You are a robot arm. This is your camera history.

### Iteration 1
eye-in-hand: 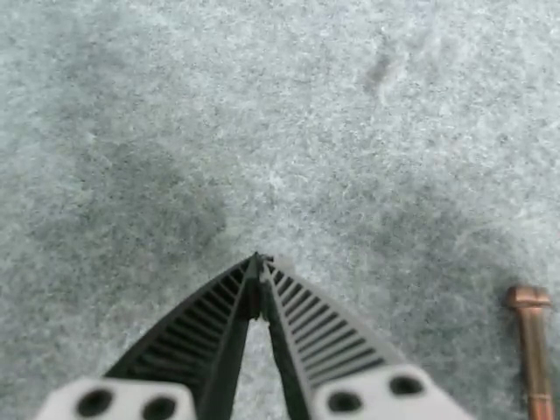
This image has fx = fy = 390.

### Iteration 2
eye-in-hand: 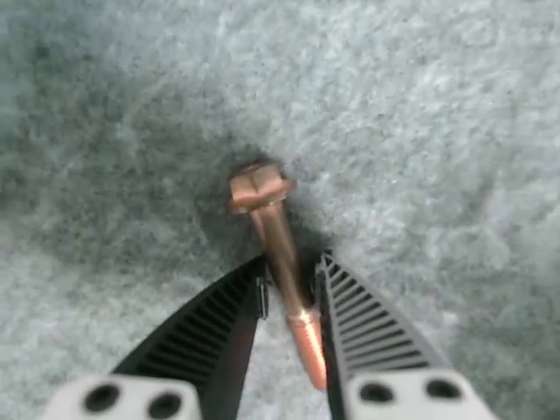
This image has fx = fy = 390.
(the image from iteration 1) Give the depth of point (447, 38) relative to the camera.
About 234 millimetres from the camera.
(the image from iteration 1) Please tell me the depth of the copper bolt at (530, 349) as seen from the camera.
Approximately 169 millimetres.
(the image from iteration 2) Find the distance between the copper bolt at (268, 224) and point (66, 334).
roughly 72 millimetres
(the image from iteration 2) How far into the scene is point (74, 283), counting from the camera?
Maybe 117 millimetres.
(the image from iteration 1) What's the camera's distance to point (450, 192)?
Around 198 millimetres.
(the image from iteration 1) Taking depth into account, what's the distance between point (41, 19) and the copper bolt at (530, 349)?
Approximately 286 millimetres.
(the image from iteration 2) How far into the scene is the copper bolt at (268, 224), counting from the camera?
Roughly 106 millimetres.
